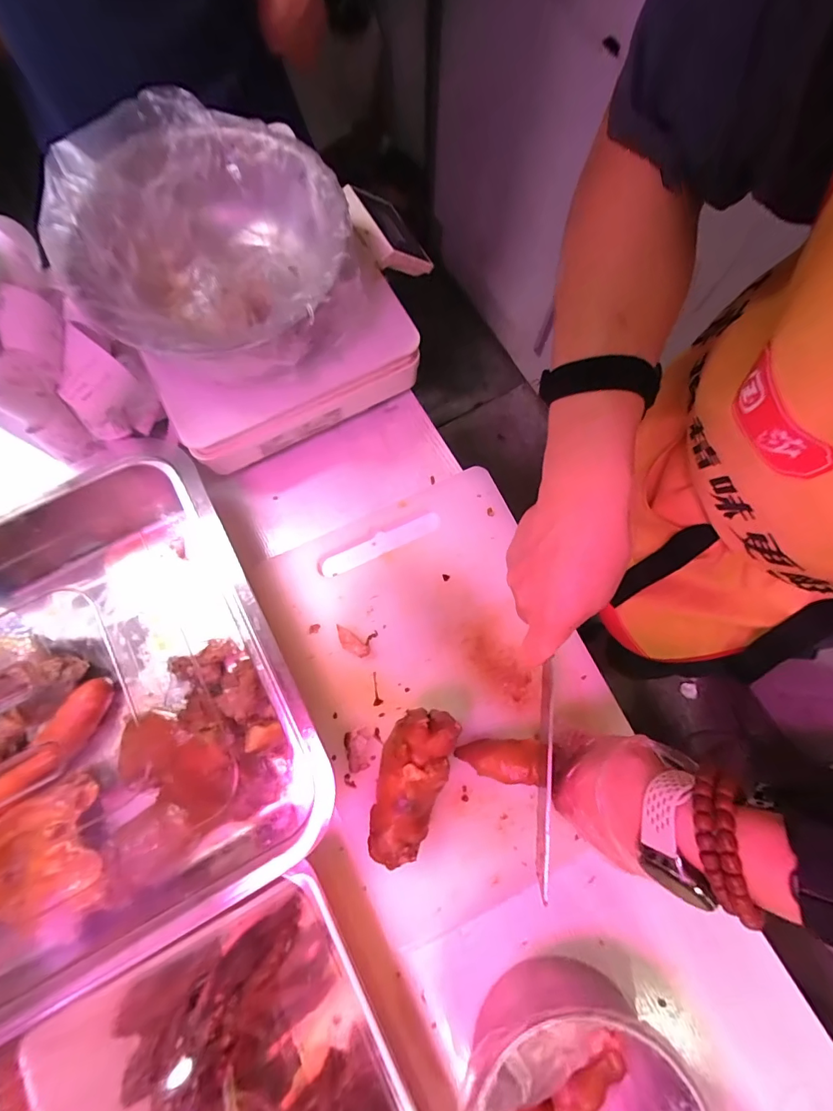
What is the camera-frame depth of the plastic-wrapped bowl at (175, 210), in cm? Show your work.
Edges: (38, 228), (352, 228)
True size across the line of sight ~ 28.9 cm
Size in the image = 352 - 38 = 314 px
Focal length ~ 440 px
Distance from the camera = focal length * true size / size in the image = 440 * 28.9 / 314 = 40.5 cm
